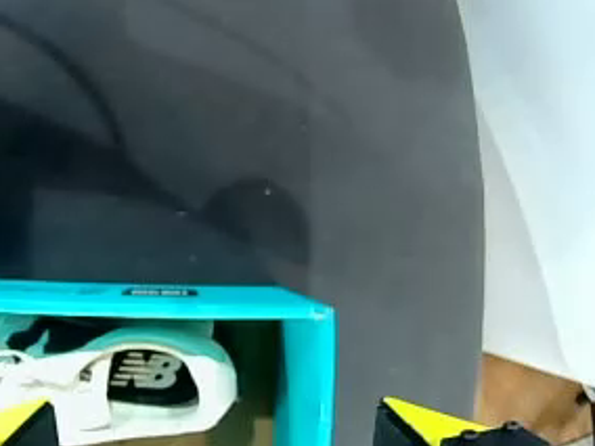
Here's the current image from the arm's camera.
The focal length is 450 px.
**Question:** Which one is more in the foreground, the surface at (172, 122) or the surface at (556, 285)?
**Answer:** The surface at (172, 122).

**Question:** How far into the scene is the surface at (260, 49), counting from the camera?
**Answer:** Roughly 0.420 metres.

**Question:** The surface at (267, 444): less than 0.3 metres from camera?
**Answer:** No.

**Question:** How much distance separates the camera from the surface at (386, 225)?
**Answer:** Roughly 0.441 metres.

